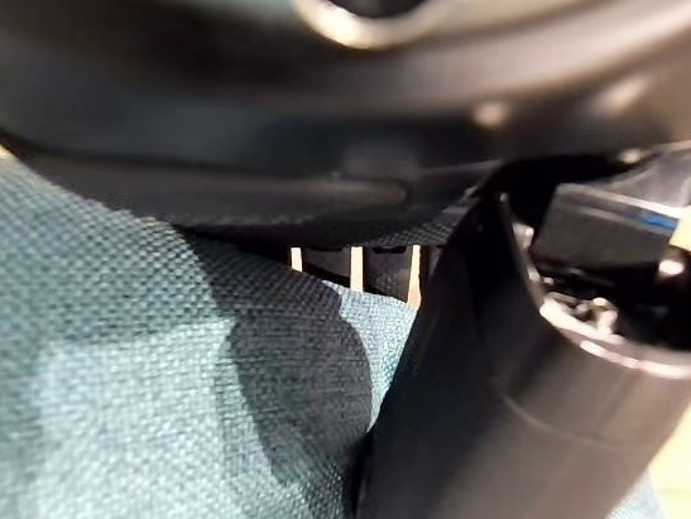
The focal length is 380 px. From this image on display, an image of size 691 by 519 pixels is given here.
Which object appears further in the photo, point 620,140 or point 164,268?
point 164,268

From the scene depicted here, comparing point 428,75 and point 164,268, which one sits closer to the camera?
point 428,75

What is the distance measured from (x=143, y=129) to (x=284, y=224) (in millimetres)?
27

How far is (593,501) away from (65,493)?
0.276 ft

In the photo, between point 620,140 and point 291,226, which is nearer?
point 620,140

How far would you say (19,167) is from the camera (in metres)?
0.075

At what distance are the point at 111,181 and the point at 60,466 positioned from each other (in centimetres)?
4.7

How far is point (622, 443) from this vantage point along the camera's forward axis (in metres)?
0.051

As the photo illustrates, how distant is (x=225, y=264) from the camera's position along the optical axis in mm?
79

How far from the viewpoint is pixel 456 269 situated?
0.064 metres

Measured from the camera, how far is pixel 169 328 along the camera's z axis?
7.4 cm

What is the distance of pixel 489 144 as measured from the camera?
0.055 metres

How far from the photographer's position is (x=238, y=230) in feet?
0.252

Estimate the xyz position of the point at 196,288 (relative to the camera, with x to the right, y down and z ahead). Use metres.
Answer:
(-0.030, 0.006, 0.077)

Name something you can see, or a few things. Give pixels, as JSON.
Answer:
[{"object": "blue cushion", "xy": [124, 451]}]

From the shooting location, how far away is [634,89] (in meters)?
0.049

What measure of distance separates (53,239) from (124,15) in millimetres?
46

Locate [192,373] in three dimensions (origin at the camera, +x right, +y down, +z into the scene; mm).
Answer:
(-29, 22, 73)
